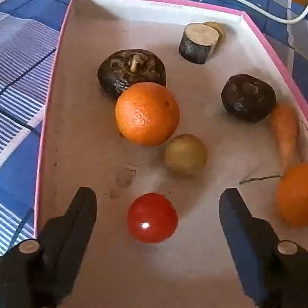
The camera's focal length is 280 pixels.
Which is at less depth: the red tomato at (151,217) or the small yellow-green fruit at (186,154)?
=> The red tomato.
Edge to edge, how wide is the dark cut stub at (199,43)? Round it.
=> ~3 centimeters.
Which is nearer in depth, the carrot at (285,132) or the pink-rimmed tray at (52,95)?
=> The pink-rimmed tray.
